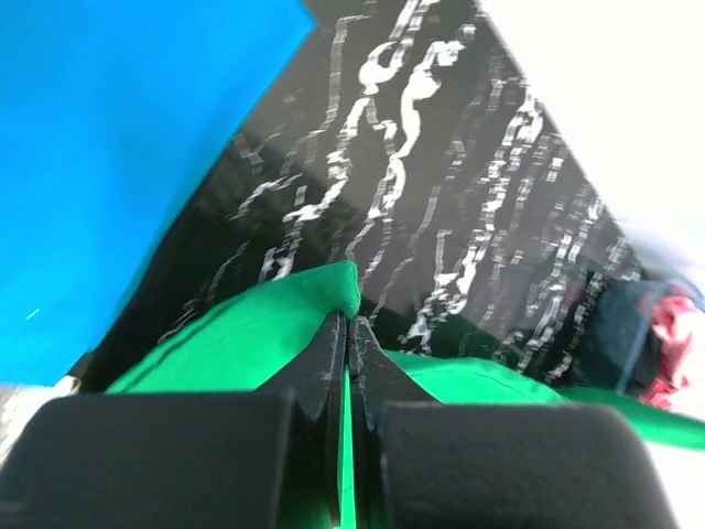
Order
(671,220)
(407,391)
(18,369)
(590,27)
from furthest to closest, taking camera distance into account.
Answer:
(671,220) → (590,27) → (18,369) → (407,391)

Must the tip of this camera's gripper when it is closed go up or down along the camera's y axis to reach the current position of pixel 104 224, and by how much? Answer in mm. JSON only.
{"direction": "up", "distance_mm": 38}

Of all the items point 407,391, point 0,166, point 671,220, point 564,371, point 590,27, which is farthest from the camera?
point 564,371

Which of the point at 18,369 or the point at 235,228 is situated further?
the point at 235,228

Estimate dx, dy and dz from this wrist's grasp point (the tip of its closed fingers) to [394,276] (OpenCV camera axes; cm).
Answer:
(3.4, -1.3, 19.0)

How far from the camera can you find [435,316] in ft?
1.274

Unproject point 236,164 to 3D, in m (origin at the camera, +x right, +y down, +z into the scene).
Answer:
(-0.064, -0.057, 0.234)

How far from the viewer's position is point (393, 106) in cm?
29.2

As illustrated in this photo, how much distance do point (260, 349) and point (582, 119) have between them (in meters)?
0.369

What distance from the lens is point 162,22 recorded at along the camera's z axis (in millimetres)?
165

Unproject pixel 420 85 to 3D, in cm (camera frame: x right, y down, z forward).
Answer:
(4.7, -12.9, 30.1)

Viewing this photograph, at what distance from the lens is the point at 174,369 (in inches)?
8.23

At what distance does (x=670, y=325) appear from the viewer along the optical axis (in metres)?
0.676

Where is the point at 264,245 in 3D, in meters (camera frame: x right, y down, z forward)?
(-0.054, -0.014, 0.260)

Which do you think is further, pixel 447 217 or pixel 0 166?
pixel 447 217

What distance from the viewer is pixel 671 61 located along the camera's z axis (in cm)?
28.7

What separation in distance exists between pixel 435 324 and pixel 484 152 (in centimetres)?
15.7

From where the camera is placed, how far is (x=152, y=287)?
22.4 cm

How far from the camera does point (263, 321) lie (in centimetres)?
20.6

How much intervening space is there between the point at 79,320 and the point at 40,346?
0.018 metres

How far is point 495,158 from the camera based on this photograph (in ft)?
1.245

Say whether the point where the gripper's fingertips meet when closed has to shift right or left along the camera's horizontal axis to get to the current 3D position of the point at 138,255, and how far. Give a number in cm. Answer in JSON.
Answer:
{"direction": "left", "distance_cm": 9.6}

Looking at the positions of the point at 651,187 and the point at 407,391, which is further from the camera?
the point at 651,187

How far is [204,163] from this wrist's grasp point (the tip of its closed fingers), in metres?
0.105

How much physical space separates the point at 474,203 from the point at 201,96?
0.857 ft

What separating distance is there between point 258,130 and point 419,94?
0.129 m

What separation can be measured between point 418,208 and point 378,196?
0.044 meters
